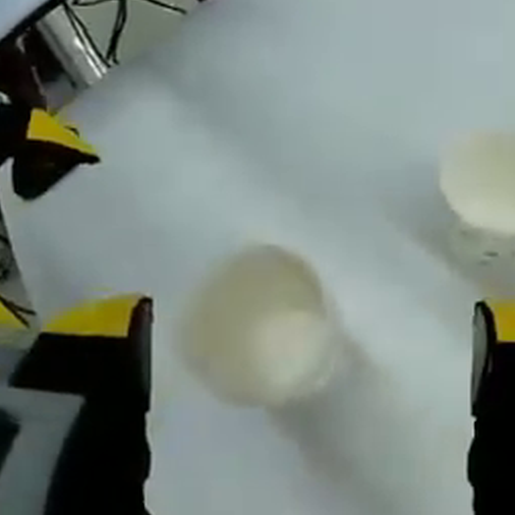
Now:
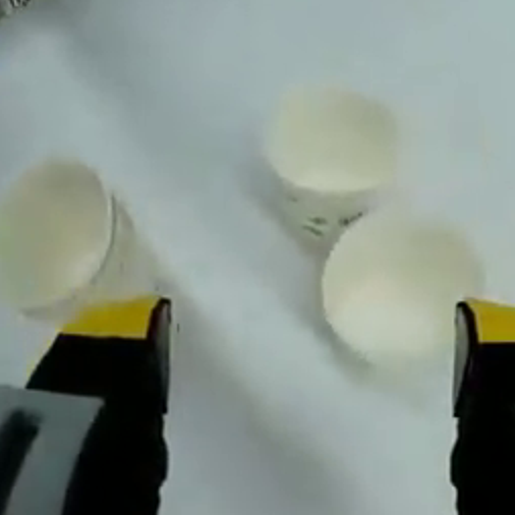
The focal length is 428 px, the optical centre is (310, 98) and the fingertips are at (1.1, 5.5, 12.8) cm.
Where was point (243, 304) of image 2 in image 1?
[425, 347]
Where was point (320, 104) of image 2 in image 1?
[480, 147]
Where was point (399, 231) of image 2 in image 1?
out of view
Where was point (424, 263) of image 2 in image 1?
out of view
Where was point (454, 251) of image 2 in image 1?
out of view
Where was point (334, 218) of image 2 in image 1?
[506, 250]
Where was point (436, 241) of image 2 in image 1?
out of view
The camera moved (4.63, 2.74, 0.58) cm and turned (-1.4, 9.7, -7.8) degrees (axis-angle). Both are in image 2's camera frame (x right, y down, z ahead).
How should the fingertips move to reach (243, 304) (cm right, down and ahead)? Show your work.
In image 1: (425, 347)
Lens distortion: too large to triangulate
Estimated depth: about 22.9 cm
Right of the camera: about -3.9 cm
Down from the camera: about 12.1 cm
From the fingertips = (right, down, depth) - fingertips = (-3.9, 12.1, 22.9) - (1.1, 5.5, 12.8) = (-5.0, 6.6, 10.1) cm
Would closing now pinch that exact spot? no
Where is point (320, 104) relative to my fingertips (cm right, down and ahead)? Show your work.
In image 1: (480, 147)
Lens distortion: too large to triangulate
Estimated depth: about 23.3 cm
Right of the camera = (x - centre x) * depth / focal length = (320 - 310) * 23.3 / 428 = 0.5 cm
Down from the camera = (y - centre y) * depth / focal length = (104 - 98) * 23.3 / 428 = 0.3 cm
From the fingertips = (right, down, depth) - fingertips = (0.5, 0.3, 23.3) - (1.1, 5.5, 12.8) = (-0.6, -5.2, 10.5) cm
Would closing now pinch that exact spot? no
